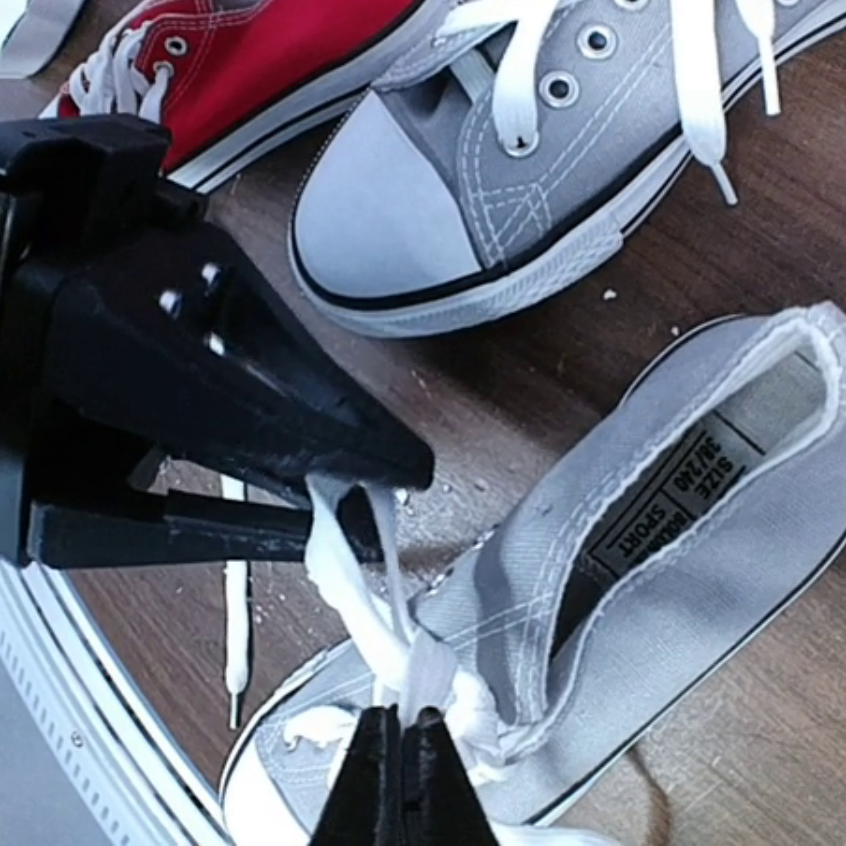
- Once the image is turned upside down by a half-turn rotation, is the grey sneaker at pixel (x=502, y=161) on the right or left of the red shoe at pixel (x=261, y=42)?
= left
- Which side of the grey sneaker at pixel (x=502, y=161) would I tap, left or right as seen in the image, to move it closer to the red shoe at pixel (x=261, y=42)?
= right
